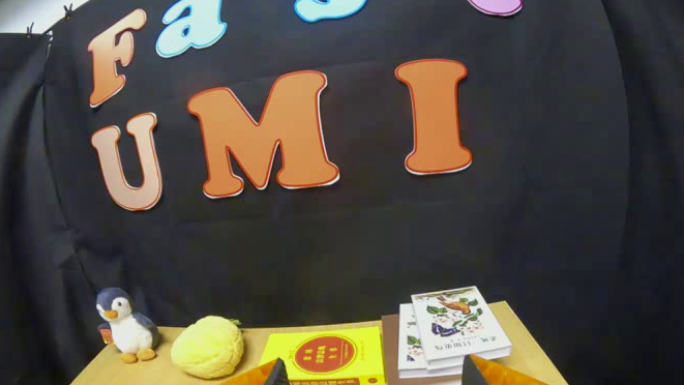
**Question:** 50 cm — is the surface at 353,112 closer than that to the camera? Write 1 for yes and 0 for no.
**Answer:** 0

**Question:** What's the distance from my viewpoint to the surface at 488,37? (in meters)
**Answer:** 0.711

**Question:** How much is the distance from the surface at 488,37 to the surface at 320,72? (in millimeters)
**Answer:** 431

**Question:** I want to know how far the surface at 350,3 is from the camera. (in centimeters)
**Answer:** 72.9

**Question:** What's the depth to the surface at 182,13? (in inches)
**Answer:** 30.4

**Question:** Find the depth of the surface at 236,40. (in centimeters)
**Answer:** 77.5

